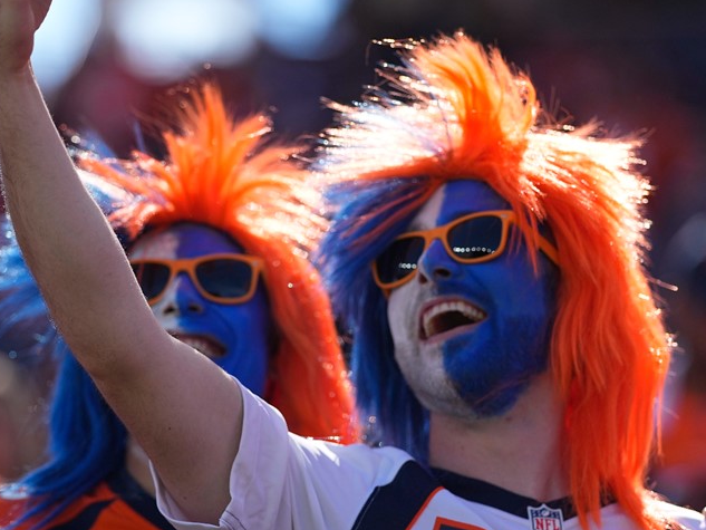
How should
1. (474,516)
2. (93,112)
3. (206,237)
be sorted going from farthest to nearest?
1. (93,112)
2. (206,237)
3. (474,516)

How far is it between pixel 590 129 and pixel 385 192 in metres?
0.54

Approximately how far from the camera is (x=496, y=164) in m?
5.23

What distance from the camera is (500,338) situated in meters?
4.94

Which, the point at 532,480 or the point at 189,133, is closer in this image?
the point at 532,480

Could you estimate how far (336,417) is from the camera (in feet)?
19.0

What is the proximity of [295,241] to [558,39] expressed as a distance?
618 inches

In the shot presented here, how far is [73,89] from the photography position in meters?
21.9

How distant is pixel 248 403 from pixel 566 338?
90 centimetres

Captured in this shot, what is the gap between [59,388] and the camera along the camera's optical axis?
5.87 meters

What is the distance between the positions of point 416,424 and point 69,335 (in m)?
1.42

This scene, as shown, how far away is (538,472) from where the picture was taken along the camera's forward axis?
508 cm

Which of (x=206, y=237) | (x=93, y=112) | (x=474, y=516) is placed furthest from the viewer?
(x=93, y=112)

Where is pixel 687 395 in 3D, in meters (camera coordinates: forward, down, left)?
(9.50, 0.40, -1.03)

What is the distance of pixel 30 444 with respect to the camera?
12405 mm

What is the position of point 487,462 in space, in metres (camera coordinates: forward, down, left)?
(5.03, 0.32, -0.22)

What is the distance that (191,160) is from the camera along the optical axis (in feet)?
19.7

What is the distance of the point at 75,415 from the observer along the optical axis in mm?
5785

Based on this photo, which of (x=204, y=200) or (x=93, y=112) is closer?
(x=204, y=200)

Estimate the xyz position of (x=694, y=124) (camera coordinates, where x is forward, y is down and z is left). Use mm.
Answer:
(19351, -884, -2147)

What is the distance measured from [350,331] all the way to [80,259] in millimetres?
1758

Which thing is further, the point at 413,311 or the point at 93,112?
the point at 93,112

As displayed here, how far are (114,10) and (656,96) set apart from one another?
651 centimetres
